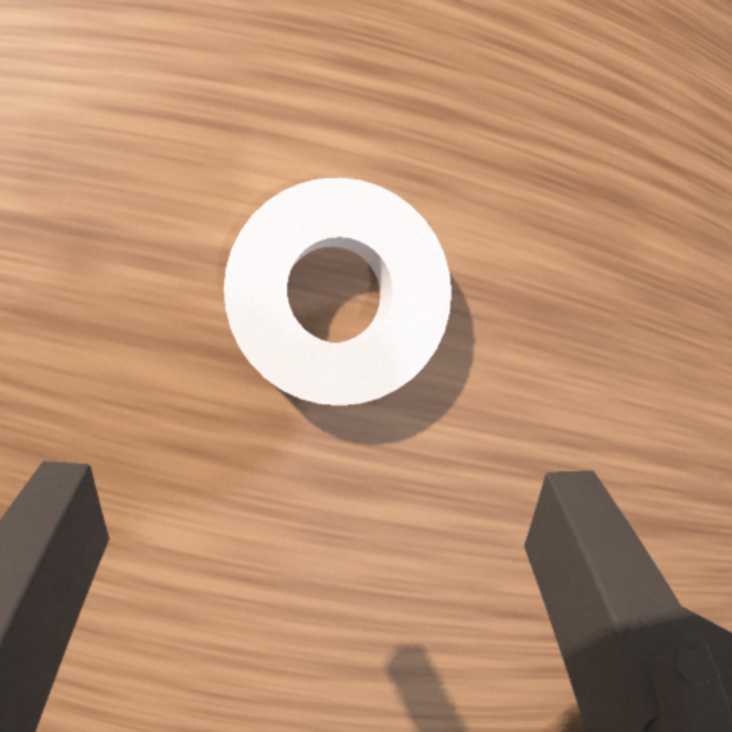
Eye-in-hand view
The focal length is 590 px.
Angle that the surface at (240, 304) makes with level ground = 0 degrees
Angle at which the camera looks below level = 79 degrees
